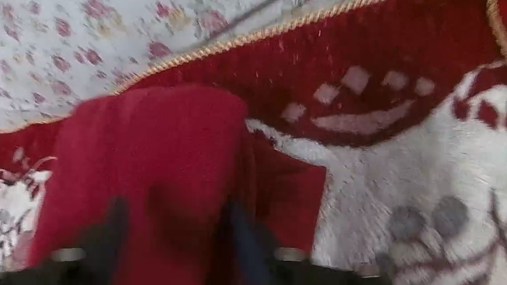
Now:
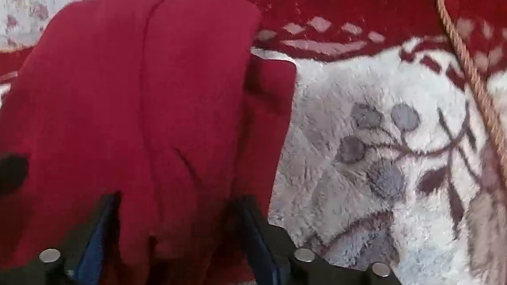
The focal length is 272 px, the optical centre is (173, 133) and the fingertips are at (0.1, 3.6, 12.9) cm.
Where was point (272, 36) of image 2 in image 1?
[301, 113]
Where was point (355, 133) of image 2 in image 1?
[389, 250]
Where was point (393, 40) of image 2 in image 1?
[444, 87]
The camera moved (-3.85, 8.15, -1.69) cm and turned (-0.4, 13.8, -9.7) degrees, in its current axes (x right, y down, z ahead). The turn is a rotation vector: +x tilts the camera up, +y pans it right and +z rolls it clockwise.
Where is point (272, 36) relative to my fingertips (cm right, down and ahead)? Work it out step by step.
In image 1: (301, 113)
Lens distortion: too large to triangulate
Depth ≈ 21.8 cm
Right of the camera ≈ 8.8 cm
Down from the camera ≈ -8.6 cm
From the fingertips = (right, down, depth) - fingertips = (8.8, -8.6, 21.8) - (0.1, 3.6, 12.9) = (8.7, -12.2, 8.9) cm
Is that point where the fingertips would close? no
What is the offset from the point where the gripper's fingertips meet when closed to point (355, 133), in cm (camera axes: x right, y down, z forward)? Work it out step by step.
In image 1: (389, 250)
Lens distortion: too large to triangulate
Depth ≈ 14.6 cm
Right of the camera ≈ 11.7 cm
Down from the camera ≈ 0.0 cm
From the fingertips = (right, down, depth) - fingertips = (11.7, 0.0, 14.6) - (0.1, 3.6, 12.9) = (11.6, -3.6, 1.7) cm
Is that point where the fingertips would close? no
